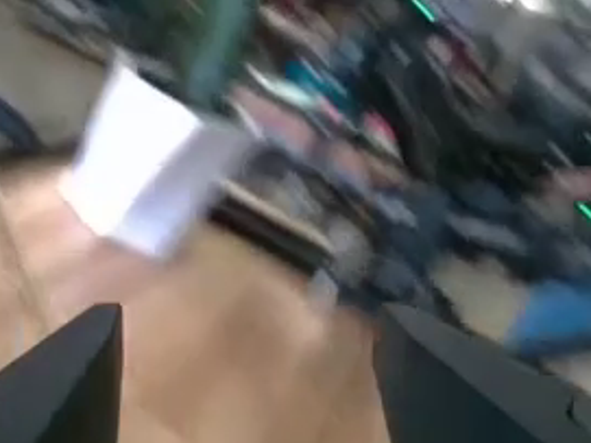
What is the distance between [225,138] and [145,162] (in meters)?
0.072

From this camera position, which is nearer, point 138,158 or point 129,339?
point 129,339

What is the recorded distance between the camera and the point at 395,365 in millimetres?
100

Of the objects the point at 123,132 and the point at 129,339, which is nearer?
the point at 129,339

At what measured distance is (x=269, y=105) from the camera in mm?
1840

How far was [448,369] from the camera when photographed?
0.086 metres

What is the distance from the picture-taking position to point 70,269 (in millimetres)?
527

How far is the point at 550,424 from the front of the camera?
7.2 centimetres

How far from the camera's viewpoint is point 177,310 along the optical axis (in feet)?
1.827

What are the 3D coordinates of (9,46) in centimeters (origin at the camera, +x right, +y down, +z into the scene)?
(-185.3, -113.3, 434.9)

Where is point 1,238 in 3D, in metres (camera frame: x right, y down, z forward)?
(-0.225, 0.013, 0.513)

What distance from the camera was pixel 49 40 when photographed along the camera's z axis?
15.857 feet

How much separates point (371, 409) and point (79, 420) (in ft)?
1.708

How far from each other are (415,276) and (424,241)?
0.088 meters

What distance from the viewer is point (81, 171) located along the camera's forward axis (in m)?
0.626

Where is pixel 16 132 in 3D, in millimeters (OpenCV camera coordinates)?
(-272, -87, 656)

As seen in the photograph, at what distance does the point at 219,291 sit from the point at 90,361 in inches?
21.89

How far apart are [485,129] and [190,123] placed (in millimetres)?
284

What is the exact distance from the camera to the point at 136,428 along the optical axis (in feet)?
1.314

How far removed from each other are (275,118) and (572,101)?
3.864 feet
